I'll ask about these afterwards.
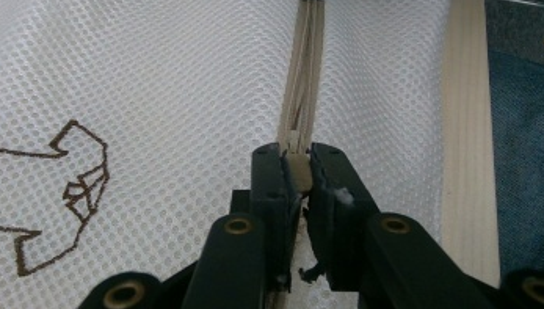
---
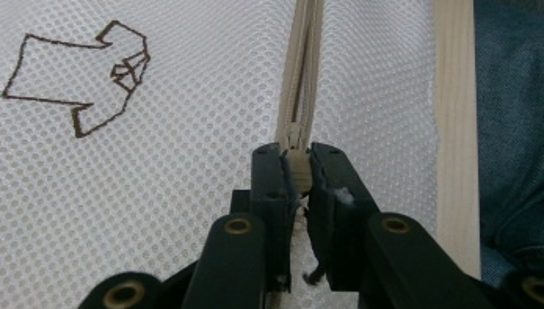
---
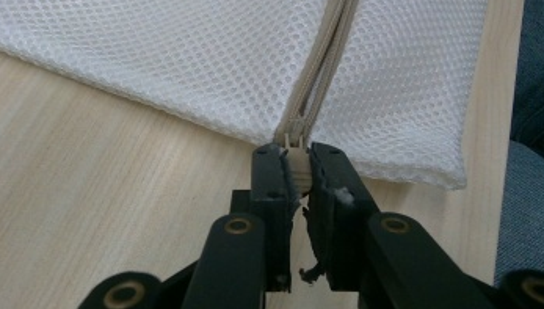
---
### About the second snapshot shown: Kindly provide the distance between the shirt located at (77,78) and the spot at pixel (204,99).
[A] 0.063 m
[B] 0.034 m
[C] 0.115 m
[A] 0.063 m

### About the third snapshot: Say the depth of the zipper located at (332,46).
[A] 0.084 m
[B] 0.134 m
[B] 0.134 m

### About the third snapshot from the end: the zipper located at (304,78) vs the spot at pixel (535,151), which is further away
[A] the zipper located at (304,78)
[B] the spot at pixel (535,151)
[B] the spot at pixel (535,151)

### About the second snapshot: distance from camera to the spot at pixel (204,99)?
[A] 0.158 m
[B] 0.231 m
[A] 0.158 m

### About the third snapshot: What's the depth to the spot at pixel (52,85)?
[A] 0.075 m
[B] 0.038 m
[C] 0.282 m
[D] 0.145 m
[D] 0.145 m

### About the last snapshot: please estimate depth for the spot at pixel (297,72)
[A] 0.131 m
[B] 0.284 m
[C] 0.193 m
[A] 0.131 m

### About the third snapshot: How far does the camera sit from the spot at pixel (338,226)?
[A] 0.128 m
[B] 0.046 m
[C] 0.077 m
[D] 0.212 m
[C] 0.077 m

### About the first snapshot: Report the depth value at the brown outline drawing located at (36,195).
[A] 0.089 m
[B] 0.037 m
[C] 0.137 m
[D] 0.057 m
[C] 0.137 m

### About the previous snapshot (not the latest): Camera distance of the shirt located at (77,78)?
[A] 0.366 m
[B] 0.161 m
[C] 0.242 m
[B] 0.161 m

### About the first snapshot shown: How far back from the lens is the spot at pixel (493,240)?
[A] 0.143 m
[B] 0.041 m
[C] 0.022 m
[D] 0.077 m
[A] 0.143 m

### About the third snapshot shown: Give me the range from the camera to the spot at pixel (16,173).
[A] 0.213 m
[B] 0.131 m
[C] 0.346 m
[B] 0.131 m

